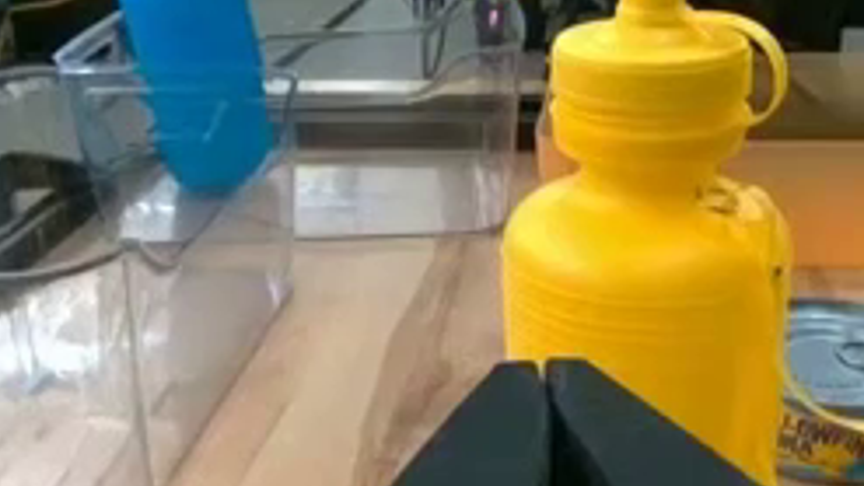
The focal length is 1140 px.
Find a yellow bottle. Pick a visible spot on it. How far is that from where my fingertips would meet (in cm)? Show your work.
Where the fingertips would meet: pixel (549, 401), depth ≈ 11.0 cm
Yellow bottle: pixel (648, 246), depth ≈ 26.0 cm
Ahead = object depth - fingertip depth = 26.0 - 11.0 = 15.0 cm
Right of the fingertips ≈ 3.7 cm
Down from the fingertips ≈ -0.9 cm
Total distance = √(ahead² + right² + down²) = √(15.0² + 3.7² + (-0.9)²) = 15.5 cm
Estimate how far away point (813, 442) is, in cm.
39.1
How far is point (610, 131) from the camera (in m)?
0.259
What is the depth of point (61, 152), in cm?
65.8
